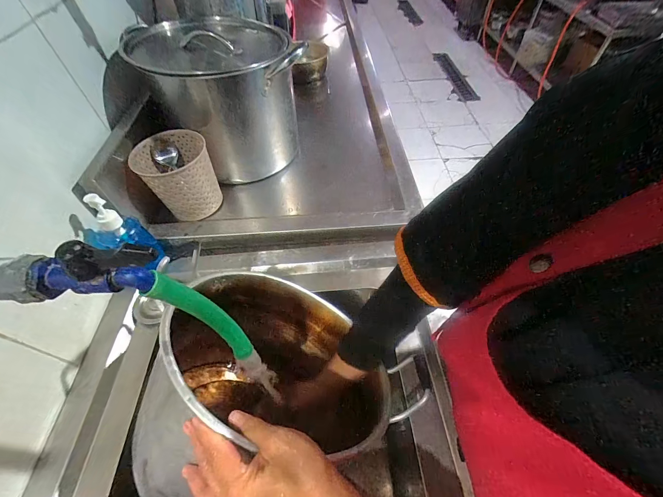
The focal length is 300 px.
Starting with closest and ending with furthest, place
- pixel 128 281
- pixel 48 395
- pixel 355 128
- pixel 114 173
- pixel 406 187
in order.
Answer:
pixel 128 281
pixel 48 395
pixel 114 173
pixel 406 187
pixel 355 128

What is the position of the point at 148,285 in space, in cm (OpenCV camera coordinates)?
(-13.8, 2.8, 22.3)

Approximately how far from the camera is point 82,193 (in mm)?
478

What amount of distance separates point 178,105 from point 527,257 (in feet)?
2.078

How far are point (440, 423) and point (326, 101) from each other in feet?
3.608

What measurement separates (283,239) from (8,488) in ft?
1.621

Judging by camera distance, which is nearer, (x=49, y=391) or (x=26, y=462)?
(x=26, y=462)

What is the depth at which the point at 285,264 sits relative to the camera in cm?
57.6

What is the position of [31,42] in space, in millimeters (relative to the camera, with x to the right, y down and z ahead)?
(-439, -301, 434)

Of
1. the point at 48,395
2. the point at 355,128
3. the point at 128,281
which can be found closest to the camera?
the point at 128,281

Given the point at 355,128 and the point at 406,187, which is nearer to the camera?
the point at 406,187

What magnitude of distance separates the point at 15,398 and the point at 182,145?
48.1 centimetres

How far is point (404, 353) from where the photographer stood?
0.470 meters

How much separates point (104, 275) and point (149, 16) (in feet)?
2.544

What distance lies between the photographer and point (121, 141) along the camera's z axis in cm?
58.7

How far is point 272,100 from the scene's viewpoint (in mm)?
607

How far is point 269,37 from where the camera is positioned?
0.677 meters

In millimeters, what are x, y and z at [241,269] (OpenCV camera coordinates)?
(-173, 41, 573)

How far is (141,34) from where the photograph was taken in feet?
2.051

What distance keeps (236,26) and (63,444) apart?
856mm

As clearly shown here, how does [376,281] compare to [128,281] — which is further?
[376,281]

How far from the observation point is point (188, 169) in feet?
1.772

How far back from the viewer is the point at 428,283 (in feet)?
1.102
